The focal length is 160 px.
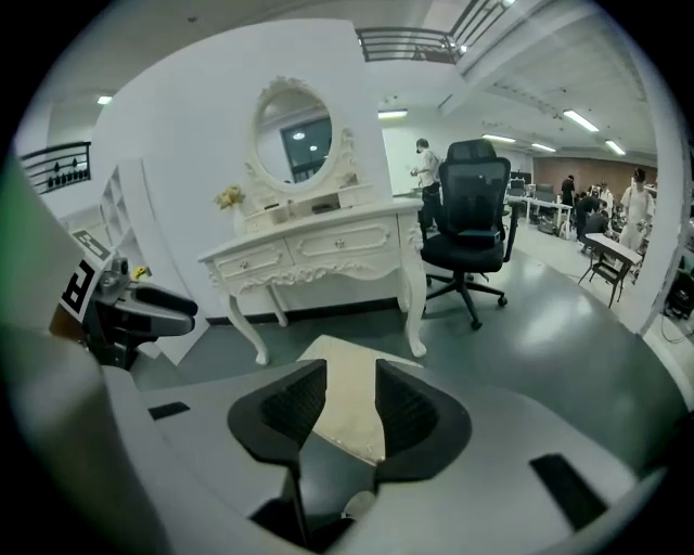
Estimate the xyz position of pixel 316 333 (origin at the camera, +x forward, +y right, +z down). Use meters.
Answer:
(1.153, -0.250, 0.396)

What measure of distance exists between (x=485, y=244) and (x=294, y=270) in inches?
41.14

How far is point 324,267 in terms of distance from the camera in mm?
617

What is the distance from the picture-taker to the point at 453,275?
41.23 inches

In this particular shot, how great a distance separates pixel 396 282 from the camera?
1.12 meters

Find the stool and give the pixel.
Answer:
[352, 407]

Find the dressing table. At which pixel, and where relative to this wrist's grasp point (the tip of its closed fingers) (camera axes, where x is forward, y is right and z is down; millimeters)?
(326, 244), offset (465, -76, -175)

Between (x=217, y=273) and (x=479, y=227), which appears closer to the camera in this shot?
(x=217, y=273)

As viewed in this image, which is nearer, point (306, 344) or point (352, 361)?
point (352, 361)

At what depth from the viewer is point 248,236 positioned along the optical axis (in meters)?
0.65

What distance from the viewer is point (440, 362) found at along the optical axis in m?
0.76

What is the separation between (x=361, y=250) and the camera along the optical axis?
22.20 inches

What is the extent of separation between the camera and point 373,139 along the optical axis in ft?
2.33

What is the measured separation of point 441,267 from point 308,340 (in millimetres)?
996

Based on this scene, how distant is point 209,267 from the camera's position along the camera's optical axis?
65.0 centimetres

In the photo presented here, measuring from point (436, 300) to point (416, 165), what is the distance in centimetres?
323.6

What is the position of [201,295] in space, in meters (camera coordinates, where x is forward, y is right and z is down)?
(1.290, -1.470, 0.161)

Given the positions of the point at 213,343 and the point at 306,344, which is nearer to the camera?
the point at 306,344

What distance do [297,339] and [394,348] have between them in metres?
0.67
